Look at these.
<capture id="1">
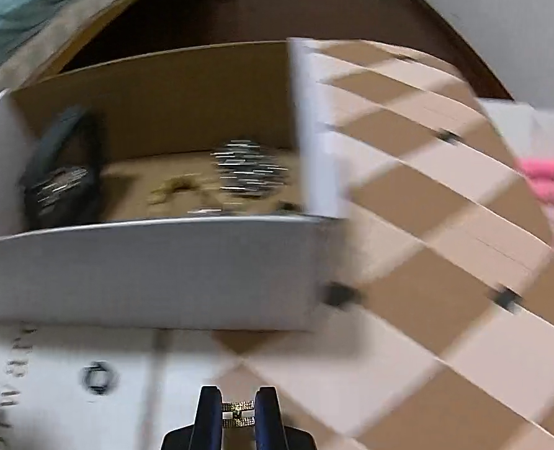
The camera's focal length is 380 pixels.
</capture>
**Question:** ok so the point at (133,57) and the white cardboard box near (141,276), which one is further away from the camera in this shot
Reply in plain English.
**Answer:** Between the point at (133,57) and the white cardboard box near (141,276), the more distant from the lens is the point at (133,57).

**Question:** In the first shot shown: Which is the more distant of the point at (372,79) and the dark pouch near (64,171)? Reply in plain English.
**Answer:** Between the point at (372,79) and the dark pouch near (64,171), the object deeper in the scene is the point at (372,79).

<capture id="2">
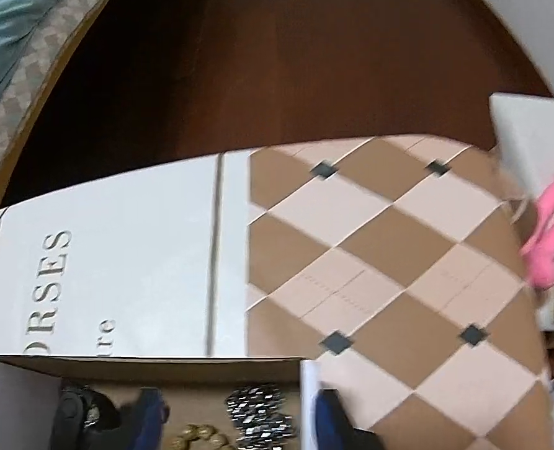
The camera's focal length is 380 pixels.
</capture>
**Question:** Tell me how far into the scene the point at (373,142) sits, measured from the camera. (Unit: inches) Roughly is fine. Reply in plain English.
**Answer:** The estimated depth of the point at (373,142) from the camera is 11 in.

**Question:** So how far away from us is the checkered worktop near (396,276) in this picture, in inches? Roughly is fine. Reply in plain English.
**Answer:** The checkered worktop near (396,276) sits 9 in from the camera.

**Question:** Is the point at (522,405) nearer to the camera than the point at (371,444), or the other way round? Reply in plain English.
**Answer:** Of the point at (371,444) and the point at (522,405), the lower depth value goes to the point at (371,444).

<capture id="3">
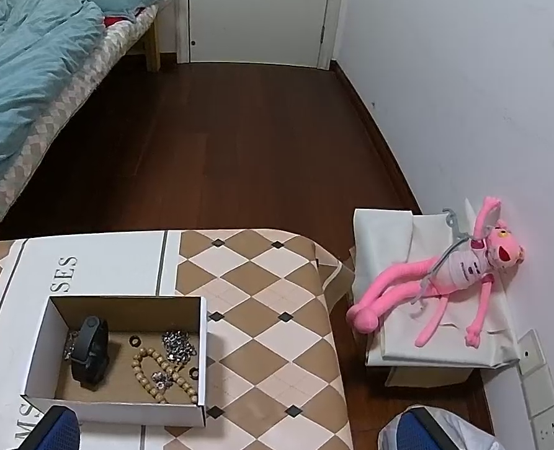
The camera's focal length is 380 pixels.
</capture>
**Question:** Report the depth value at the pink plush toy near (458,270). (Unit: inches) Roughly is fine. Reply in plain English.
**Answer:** From the viewpoint of this photo, the pink plush toy near (458,270) is 31 in away.

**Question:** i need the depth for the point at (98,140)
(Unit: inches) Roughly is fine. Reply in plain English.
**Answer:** From the lens, the point at (98,140) is about 59 in away.

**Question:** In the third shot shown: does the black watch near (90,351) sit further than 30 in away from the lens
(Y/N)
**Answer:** N

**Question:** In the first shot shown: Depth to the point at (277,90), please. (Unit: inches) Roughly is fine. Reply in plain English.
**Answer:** The distance from the camera to the point at (277,90) is 8 in.

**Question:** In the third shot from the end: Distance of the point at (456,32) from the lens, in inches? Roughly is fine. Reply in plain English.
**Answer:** Seen from the camera, the point at (456,32) lies at a depth of 52 in.

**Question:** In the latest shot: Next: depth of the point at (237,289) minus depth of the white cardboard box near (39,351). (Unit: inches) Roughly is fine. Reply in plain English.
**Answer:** Compared with the white cardboard box near (39,351), the point at (237,289) is farther from the lens by 6 in.

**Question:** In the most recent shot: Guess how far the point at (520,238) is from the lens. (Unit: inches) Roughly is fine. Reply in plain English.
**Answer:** In camera coordinates, the point at (520,238) has a depth of 29 in.

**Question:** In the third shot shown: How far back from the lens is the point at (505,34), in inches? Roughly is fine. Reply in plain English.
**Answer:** The point at (505,34) is at a depth of 29 in.

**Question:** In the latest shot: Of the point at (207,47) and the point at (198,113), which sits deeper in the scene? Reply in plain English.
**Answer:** Seen from the camera, of the point at (207,47) and the point at (198,113) the further one is the point at (207,47).

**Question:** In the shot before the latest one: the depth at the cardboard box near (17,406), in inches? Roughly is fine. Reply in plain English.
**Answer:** The depth at the cardboard box near (17,406) is 7 in.

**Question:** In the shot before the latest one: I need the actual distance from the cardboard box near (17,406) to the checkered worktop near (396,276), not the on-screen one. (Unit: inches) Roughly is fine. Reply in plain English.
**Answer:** A string stretched from the cardboard box near (17,406) to the checkered worktop near (396,276) would measure 10 in.

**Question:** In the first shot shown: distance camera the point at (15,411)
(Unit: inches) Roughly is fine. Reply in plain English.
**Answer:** Measured from the camera, the point at (15,411) is 5 in away.

